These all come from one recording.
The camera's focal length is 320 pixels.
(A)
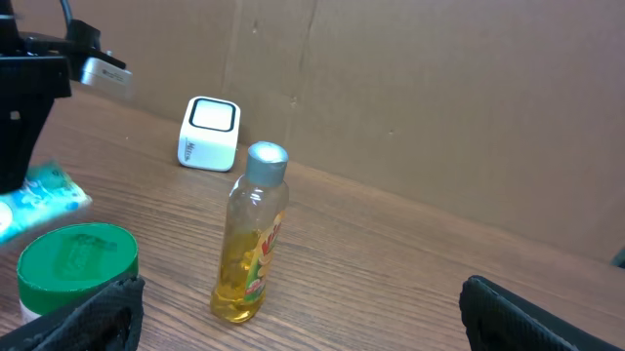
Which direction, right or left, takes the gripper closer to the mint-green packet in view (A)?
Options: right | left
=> left
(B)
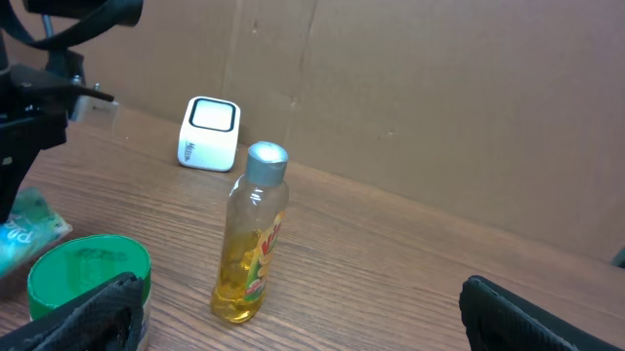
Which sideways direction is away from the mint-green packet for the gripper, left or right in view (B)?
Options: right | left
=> right
